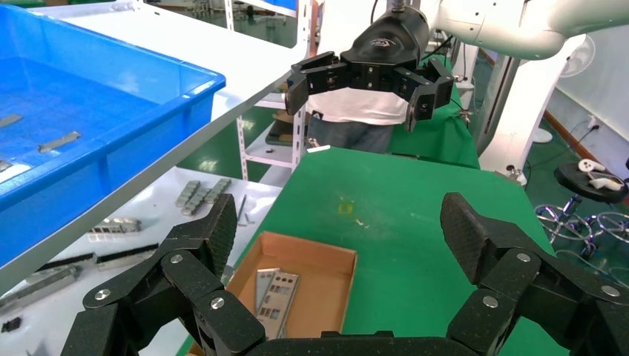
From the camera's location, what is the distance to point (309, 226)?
68.8cm

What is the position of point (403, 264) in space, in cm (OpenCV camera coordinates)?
(16.8, 15.6, 61.1)

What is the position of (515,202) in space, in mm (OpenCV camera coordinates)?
(495, 50, 791)

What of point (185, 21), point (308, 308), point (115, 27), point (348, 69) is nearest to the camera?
point (348, 69)

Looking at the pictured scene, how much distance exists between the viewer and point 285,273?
56.6cm

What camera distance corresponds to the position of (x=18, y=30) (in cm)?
46.4

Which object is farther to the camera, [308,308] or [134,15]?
[134,15]

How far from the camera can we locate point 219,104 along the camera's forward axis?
501 mm

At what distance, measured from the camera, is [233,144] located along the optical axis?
2.51 m

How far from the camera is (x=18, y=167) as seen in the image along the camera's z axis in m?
0.30

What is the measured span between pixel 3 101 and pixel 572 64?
3.64 m

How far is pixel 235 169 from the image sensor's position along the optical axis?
2224 mm

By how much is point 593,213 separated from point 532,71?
1.17 meters

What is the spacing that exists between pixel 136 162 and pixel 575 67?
11.707 feet

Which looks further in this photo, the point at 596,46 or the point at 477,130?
the point at 596,46

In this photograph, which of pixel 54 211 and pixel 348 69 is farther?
pixel 348 69

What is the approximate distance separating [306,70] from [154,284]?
9.95 inches

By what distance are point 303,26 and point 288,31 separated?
11.353ft

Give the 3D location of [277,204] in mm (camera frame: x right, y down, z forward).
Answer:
(-87, 52, 747)

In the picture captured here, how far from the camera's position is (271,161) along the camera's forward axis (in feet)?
5.83

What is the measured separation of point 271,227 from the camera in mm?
682

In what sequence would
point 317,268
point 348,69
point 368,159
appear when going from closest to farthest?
point 348,69 → point 317,268 → point 368,159

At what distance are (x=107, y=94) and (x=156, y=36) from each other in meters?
0.31
